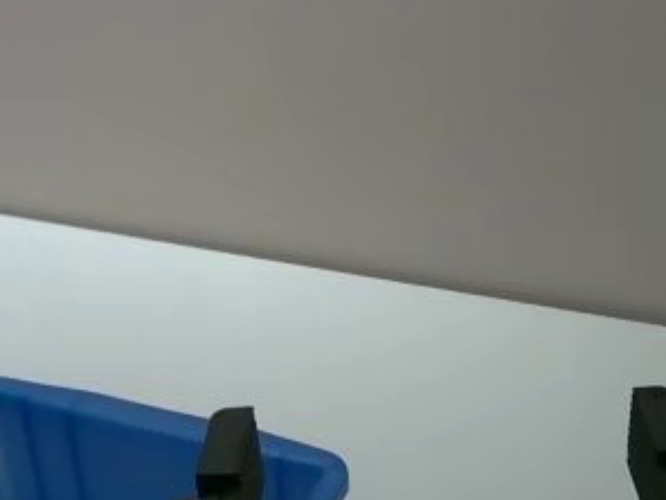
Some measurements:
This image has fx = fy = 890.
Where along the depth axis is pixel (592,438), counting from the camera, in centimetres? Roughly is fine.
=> Roughly 47 cm.
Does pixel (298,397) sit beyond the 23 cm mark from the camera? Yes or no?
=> Yes.
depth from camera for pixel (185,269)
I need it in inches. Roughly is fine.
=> Roughly 26 in from the viewpoint.
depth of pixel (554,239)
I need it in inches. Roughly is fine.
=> Depth: 23 in.
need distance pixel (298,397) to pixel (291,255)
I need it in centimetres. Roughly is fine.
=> Somewhere around 17 cm.
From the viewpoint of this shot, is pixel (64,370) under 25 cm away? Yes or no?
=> No.
